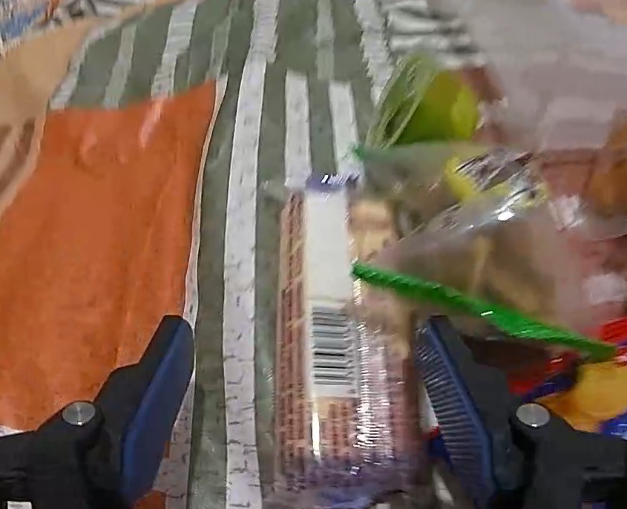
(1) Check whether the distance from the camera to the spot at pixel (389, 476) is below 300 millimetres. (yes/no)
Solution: Yes
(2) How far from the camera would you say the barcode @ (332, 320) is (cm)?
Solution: ~13.9 centimetres
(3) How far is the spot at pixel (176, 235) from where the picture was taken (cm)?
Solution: ~18.6 centimetres
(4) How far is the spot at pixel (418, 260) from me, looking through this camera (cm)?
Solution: ~13.3 centimetres
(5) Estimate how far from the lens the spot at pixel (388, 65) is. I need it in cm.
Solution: ~24.5 centimetres
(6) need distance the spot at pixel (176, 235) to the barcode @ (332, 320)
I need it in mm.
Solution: ~84 millimetres
